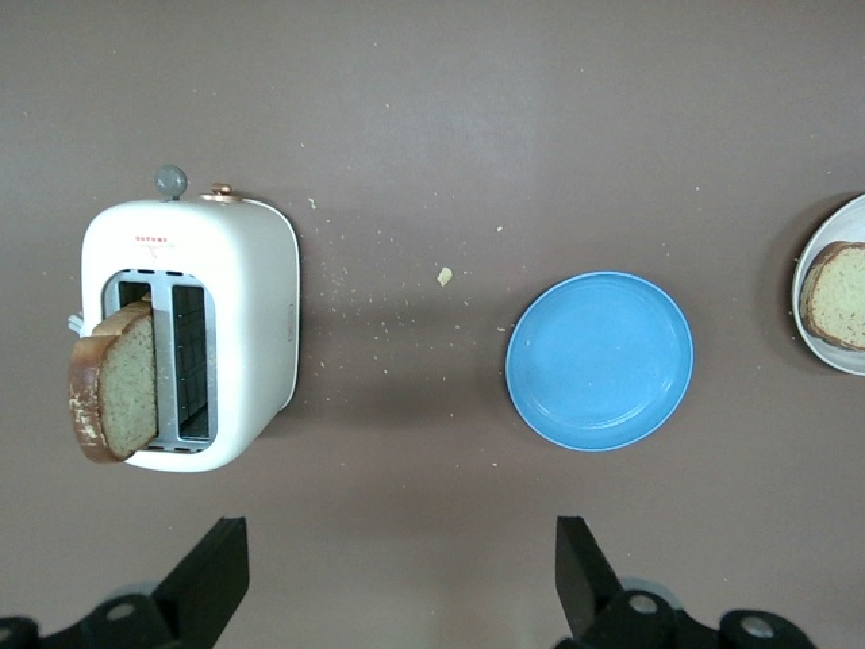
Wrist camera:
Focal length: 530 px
Q1. Before the grasp: does the blue plate fit within a 0.1 m grip aperture?
A1. No

Q2. How long does the bread slice at (112, 365) measure from end to end?
A2. At full length, the bread slice at (112, 365) measures close to 0.105 m.

Q3. please estimate depth for the white toaster
A3. The distance between the lens and the white toaster is 0.393 m.

Q4. How far away from the viewer does the blue plate sit?
A4. The z-distance from the camera to the blue plate is 0.570 m.

